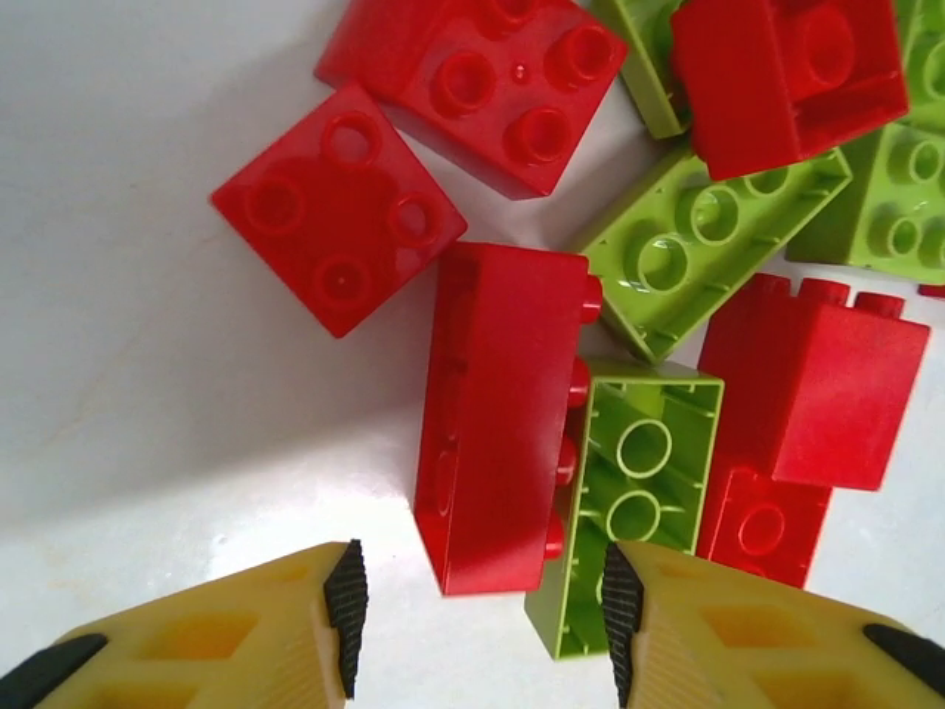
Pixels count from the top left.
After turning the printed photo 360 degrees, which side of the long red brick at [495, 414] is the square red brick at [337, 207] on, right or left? Left
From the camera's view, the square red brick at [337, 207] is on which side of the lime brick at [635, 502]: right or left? Left
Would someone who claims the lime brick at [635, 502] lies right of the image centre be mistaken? No
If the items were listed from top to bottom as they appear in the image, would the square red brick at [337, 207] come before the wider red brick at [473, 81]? No
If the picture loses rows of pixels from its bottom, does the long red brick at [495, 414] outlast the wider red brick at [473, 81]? No
